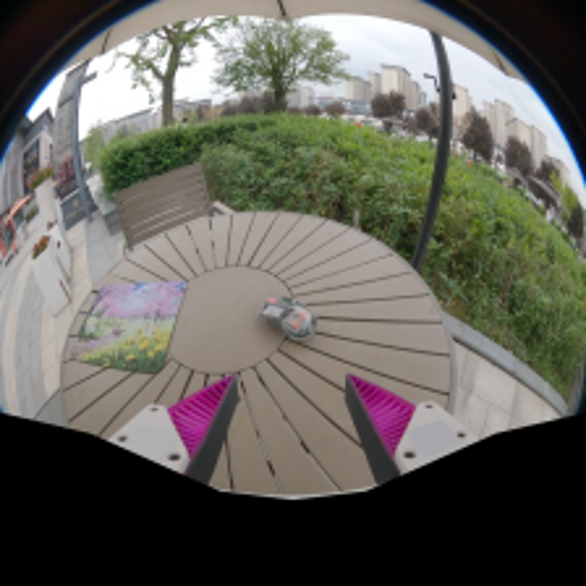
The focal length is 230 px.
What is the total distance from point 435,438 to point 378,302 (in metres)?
0.367

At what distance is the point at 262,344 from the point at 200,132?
3945 millimetres

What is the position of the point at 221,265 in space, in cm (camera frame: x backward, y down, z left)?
(-49.5, -6.0, 16.2)

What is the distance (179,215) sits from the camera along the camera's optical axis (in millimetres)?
1018

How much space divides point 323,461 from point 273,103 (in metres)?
6.259

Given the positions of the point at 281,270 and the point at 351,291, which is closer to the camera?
the point at 351,291

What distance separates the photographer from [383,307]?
1.330 ft

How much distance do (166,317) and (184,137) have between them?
145.13 inches

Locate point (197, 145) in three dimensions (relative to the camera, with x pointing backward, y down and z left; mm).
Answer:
(-2887, -2372, 1547)

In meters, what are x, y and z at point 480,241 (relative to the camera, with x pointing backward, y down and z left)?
(-1.189, -0.359, -1.337)

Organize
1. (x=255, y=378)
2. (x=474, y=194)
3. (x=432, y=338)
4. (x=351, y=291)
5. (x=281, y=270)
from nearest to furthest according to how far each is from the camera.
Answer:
1. (x=255, y=378)
2. (x=432, y=338)
3. (x=351, y=291)
4. (x=281, y=270)
5. (x=474, y=194)

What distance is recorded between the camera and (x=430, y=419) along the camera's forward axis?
8.0cm

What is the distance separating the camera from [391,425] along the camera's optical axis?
8.8 centimetres

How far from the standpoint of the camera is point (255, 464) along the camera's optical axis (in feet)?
0.702

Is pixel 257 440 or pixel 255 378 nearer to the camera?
pixel 257 440

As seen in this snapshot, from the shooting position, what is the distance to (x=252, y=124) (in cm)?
318.9

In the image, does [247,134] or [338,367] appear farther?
[247,134]

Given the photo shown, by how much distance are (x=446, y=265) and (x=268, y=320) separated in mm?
1551

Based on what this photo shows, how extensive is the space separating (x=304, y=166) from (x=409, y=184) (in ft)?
3.431

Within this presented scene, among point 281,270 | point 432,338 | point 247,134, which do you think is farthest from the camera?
point 247,134

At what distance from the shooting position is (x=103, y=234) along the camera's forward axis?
2.269 meters

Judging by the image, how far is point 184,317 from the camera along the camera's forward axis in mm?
383

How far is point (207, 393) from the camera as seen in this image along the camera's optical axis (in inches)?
4.78
